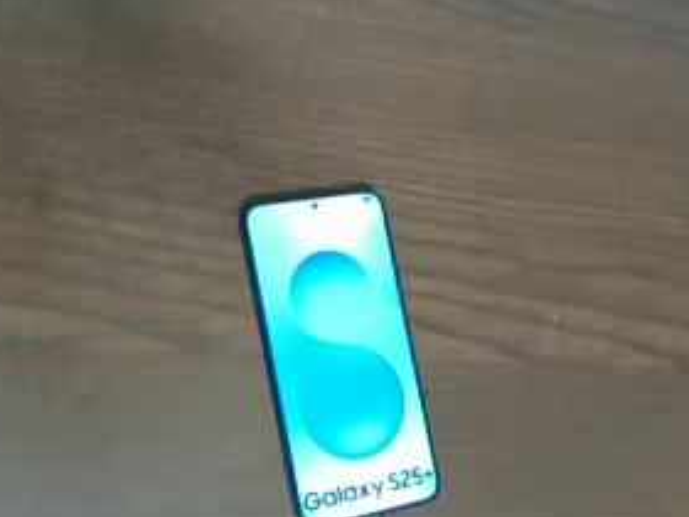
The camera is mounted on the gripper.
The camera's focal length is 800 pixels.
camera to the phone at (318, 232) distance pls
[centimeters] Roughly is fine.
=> approx. 39 cm
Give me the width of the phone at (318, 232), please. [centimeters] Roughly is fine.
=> approx. 7 cm
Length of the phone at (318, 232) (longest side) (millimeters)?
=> approx. 160 mm
